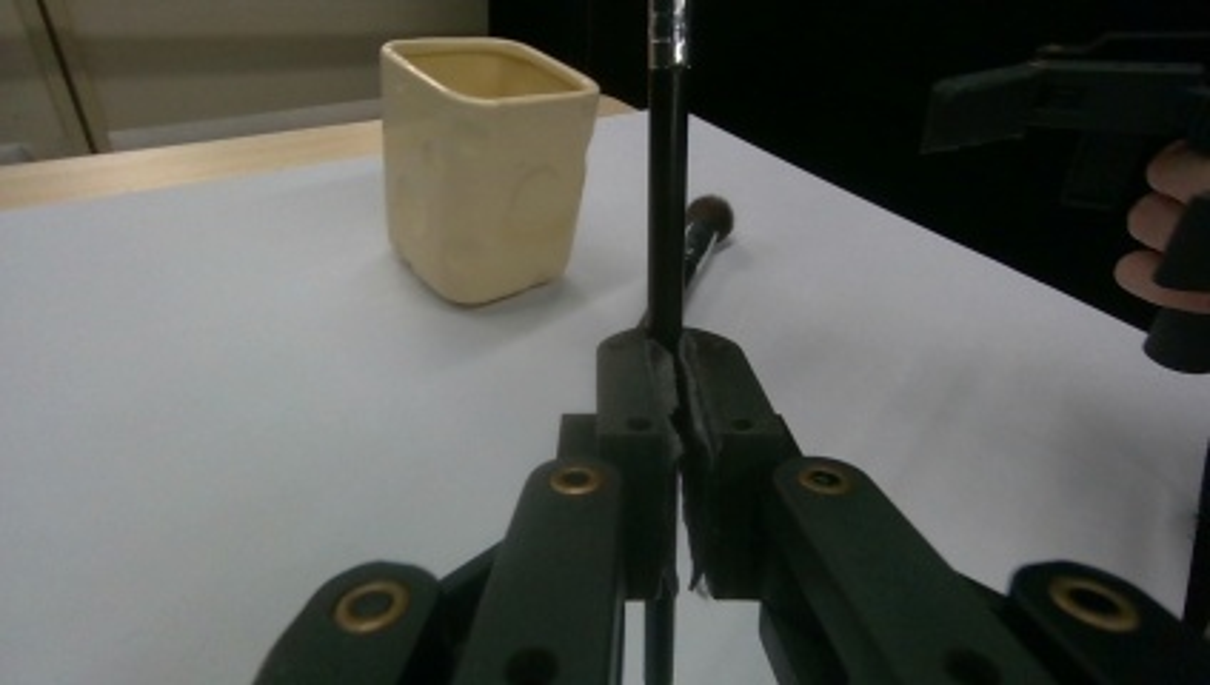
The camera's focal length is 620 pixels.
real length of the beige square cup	5.3 inches.
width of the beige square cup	3.7 inches.
